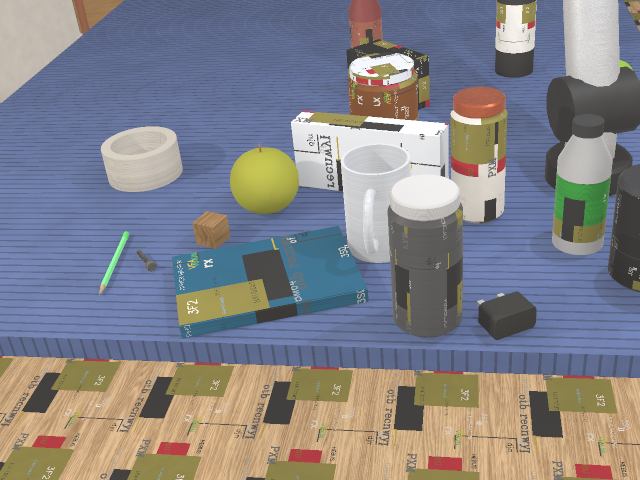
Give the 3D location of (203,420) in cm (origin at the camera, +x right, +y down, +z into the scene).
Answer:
(-28.5, 44.1, 200.8)

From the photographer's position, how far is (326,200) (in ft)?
3.34

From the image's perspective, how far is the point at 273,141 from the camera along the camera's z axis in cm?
117.8

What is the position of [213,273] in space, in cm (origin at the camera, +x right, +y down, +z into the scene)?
(-11.3, 3.6, 87.4)

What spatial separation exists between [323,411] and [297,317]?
4.020 feet

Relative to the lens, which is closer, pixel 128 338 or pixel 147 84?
pixel 128 338

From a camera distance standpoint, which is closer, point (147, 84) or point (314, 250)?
point (314, 250)

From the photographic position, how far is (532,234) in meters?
0.91

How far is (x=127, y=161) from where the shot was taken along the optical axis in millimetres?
1059

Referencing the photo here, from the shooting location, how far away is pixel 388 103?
1018 mm

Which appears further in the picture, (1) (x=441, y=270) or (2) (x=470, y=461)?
(2) (x=470, y=461)

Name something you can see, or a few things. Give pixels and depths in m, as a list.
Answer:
- pencil (114,262): 0.928 m
- jar (479,152): 0.887 m

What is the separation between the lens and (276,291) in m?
0.83

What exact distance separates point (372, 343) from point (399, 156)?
220mm

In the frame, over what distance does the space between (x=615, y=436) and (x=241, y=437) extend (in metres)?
0.86

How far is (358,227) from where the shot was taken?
87.7 centimetres

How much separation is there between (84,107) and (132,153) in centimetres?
26.6

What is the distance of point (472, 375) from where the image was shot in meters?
2.06
